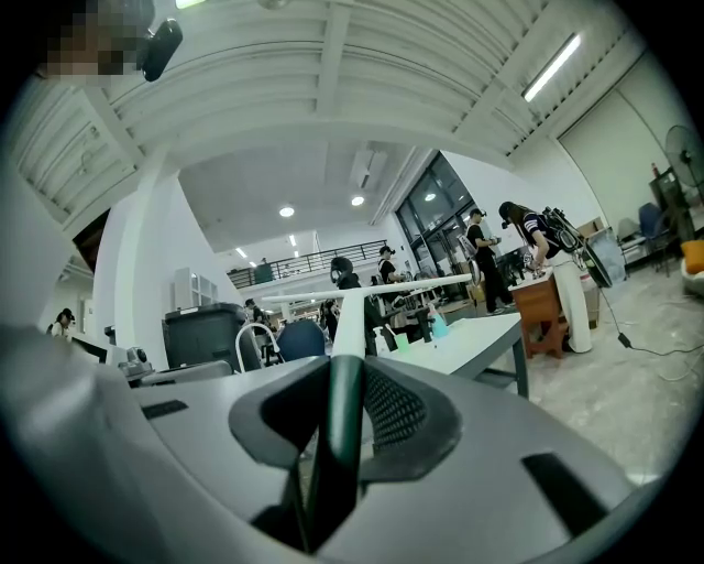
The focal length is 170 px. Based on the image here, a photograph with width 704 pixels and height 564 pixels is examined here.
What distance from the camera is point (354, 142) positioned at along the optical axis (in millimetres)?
3717

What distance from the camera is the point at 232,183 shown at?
3710mm

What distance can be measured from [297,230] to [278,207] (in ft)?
4.716

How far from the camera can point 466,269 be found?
423.6 cm

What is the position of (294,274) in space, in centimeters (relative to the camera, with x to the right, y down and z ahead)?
(-205.8, -14.9, 591.8)

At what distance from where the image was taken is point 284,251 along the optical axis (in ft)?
20.592

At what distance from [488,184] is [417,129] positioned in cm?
271.7

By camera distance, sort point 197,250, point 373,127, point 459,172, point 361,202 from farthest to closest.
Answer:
point 361,202, point 459,172, point 197,250, point 373,127

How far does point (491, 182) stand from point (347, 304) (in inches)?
176.89

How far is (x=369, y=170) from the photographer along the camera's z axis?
470.1cm

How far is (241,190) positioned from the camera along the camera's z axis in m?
4.031

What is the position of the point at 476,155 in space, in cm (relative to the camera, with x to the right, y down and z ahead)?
(193.1, -187.8, 182.3)

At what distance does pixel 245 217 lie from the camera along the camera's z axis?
498.5 centimetres

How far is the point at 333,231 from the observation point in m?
6.760

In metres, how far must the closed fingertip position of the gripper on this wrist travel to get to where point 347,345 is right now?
0.009

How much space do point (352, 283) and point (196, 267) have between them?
2698 mm

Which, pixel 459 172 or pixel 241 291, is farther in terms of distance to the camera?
pixel 241 291

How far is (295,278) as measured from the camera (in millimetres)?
5897

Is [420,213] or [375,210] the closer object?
[420,213]

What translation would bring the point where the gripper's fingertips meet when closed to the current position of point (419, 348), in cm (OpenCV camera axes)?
(35.6, 29.8, 65.9)

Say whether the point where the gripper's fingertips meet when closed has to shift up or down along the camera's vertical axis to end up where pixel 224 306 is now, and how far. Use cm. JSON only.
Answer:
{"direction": "down", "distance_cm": 13.3}

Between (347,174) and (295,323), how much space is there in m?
4.961

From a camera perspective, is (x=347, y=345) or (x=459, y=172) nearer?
(x=347, y=345)

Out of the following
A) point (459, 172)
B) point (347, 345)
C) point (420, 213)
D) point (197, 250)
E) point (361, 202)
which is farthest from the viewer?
point (361, 202)

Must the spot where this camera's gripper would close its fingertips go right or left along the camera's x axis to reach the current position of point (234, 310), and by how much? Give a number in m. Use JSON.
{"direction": "left", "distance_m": 0.810}

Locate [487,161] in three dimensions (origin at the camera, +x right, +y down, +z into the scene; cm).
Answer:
(228.1, -195.0, 193.9)

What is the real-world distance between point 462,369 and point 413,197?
6029mm
